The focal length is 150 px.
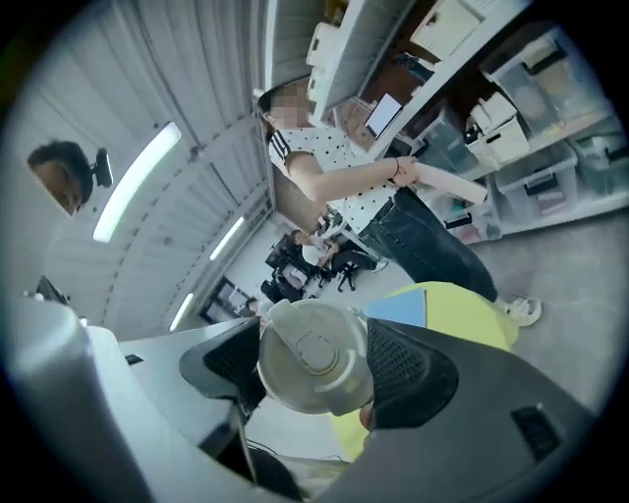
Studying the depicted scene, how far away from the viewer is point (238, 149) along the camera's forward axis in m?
2.17

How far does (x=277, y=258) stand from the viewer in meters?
4.80

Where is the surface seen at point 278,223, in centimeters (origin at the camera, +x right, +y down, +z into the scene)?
(-121.8, -87.6, 498.9)

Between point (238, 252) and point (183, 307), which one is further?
point (238, 252)

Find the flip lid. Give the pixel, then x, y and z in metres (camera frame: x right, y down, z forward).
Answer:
(313, 359), at (-0.001, 0.069, 0.080)

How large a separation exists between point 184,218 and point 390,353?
310.8 centimetres

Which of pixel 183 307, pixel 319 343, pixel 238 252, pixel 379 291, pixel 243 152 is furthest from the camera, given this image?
pixel 238 252

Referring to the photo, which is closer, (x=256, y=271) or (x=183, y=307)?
(x=183, y=307)

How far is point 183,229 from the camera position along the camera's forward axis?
2.19m

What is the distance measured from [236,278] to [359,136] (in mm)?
4937

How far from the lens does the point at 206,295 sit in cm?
426.2

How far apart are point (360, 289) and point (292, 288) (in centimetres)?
112.1

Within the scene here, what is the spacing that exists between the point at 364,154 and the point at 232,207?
11.368ft

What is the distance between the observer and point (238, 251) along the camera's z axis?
4.60 m

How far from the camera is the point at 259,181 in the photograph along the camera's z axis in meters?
3.66

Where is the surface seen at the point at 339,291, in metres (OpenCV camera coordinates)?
(0.455, 0.756, 2.563)

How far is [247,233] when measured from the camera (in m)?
4.60

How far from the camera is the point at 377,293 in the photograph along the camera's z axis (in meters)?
1.65
